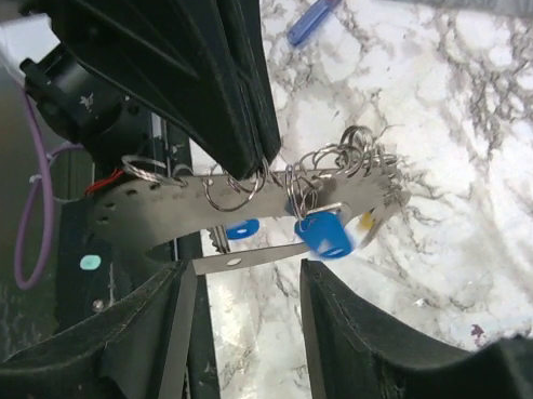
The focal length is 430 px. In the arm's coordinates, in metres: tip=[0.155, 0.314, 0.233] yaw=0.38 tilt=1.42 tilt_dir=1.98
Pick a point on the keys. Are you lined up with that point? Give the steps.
Keys: pixel (323, 236)
Spot straight below the gripper: (310, 382)
Offset right in the picture ≈ 0.028 m
Offset up in the picture ≈ 0.024 m
Picture right, in the arm's axes = (cos(yaw), sin(yaw)) = (cos(0.38), sin(0.38)) = (0.929, 0.371)
Picture up, in the arm's axes = (-sin(yaw), cos(yaw)) = (-0.371, 0.929)
Move = offset right * picture right + offset up * picture up = 0.028 * (0.929, 0.371) + 0.024 * (-0.371, 0.929) = (0.017, 0.033) m
New position = tip + move = (0.155, 0.314) + (0.017, 0.033) = (0.172, 0.347) m
Distance to move = sqrt(0.017^2 + 0.033^2) = 0.037 m
Lined up (within 0.02 m)? 0.037 >= 0.02, so no
